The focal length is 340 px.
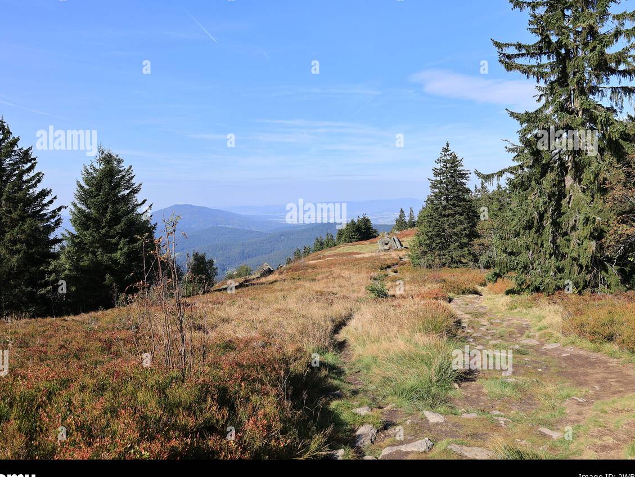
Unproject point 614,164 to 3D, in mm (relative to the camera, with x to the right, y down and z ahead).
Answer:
(10332, -2576, 11722)

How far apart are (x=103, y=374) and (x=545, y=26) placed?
1658cm

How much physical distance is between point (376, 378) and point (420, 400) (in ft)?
4.31

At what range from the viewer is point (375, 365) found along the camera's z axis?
799cm

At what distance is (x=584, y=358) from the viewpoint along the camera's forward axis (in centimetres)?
785

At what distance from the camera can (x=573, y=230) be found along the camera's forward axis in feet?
40.6

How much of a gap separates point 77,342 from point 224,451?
319 inches

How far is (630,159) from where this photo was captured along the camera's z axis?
11.6 meters

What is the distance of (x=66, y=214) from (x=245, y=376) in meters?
23.8

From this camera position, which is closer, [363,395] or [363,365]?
[363,395]

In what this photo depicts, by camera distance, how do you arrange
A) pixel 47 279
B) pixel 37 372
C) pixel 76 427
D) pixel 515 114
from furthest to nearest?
pixel 47 279
pixel 515 114
pixel 37 372
pixel 76 427

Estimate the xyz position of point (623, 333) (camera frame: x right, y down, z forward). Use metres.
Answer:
(7.17, 2.23, 7.87)

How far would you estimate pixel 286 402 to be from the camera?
17.3 ft

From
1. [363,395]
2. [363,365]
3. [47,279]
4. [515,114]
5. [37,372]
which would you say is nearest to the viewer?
[37,372]

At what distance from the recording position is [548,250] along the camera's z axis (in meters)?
12.9

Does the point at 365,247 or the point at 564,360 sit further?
the point at 365,247

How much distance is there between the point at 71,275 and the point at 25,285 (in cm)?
309

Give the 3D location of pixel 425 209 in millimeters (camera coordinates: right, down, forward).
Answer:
(9959, -2628, 30964)

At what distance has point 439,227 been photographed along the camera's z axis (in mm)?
28517

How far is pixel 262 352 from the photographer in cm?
782

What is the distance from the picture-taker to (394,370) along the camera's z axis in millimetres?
7285

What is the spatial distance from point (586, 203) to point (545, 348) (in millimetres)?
6077

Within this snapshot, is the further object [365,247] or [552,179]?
[365,247]
